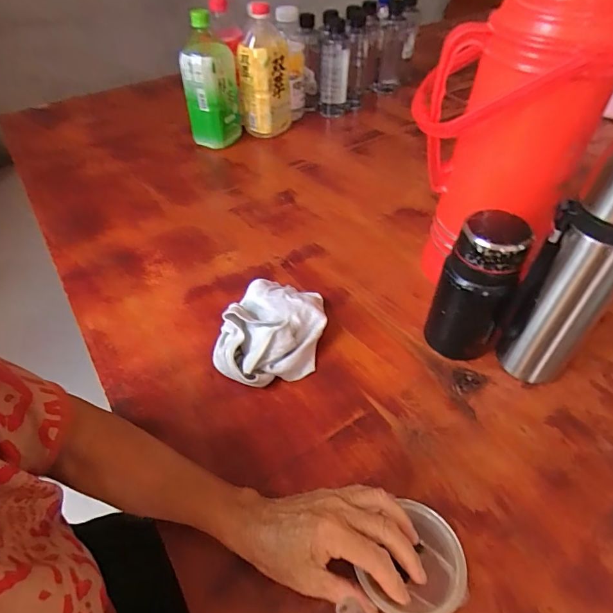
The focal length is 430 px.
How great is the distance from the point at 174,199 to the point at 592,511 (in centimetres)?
67.7

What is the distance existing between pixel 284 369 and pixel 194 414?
104mm

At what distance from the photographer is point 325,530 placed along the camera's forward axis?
302mm

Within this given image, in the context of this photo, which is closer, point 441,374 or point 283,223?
point 441,374

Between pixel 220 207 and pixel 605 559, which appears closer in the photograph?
pixel 605 559

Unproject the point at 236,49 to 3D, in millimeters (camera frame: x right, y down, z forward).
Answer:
(-130, -475, 799)

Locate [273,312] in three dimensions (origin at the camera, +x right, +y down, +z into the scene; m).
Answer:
(-0.037, 0.007, 0.488)

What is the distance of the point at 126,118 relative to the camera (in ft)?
3.300

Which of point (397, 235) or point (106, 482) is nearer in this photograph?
point (106, 482)

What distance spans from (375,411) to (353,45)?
0.764 metres

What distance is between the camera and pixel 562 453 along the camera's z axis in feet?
1.359

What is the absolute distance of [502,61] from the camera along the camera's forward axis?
40.2 centimetres

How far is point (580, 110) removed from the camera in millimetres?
390

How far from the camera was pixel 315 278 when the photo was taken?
586 mm

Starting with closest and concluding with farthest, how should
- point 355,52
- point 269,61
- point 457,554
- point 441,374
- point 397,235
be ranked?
point 457,554 → point 441,374 → point 397,235 → point 269,61 → point 355,52

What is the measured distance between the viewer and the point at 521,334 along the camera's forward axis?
0.450 m

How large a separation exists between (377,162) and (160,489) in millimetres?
667

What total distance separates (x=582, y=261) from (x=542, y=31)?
7.84 inches

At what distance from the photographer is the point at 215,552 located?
0.358 meters

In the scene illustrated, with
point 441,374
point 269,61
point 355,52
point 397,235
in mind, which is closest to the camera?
point 441,374

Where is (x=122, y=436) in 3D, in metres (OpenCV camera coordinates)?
(-0.155, 0.109, 0.360)

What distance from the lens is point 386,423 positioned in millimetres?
437

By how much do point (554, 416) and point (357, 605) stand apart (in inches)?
10.62
